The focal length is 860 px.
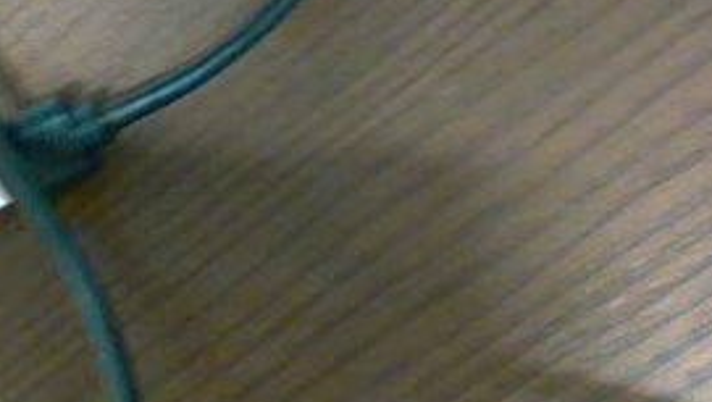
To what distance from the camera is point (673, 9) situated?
0.149m

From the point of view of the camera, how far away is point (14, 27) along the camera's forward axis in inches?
6.28

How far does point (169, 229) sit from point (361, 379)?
4.2 cm

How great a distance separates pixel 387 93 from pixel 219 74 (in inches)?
1.16

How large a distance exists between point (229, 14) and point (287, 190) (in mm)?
35

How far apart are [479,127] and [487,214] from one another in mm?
14

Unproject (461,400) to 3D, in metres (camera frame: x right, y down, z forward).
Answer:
(0.016, 0.031, 0.138)

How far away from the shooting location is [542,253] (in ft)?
0.467

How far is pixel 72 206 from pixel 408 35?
0.216ft

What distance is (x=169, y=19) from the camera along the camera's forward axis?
0.157 m

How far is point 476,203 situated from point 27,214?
7.7cm

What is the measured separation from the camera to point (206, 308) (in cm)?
14.5

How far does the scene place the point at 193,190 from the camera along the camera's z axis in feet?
0.490

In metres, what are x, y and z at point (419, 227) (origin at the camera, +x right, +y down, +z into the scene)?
(0.010, 0.004, 0.145)

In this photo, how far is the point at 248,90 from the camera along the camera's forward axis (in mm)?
152

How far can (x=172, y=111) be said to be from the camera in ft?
0.501

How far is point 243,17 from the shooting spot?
155 millimetres

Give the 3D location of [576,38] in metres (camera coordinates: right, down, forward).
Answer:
(0.034, -0.025, 0.149)
